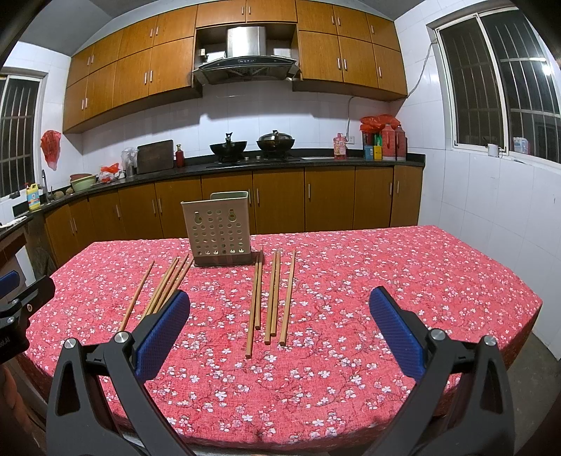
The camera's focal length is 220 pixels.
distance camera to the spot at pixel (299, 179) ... 155.6 centimetres.
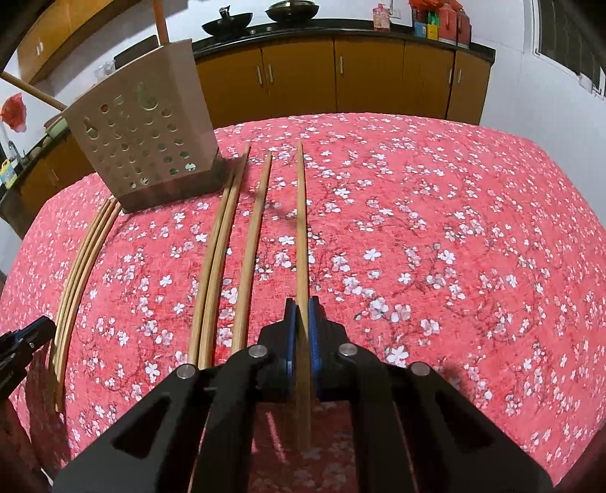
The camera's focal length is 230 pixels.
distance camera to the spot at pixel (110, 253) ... 17.1 centimetres.
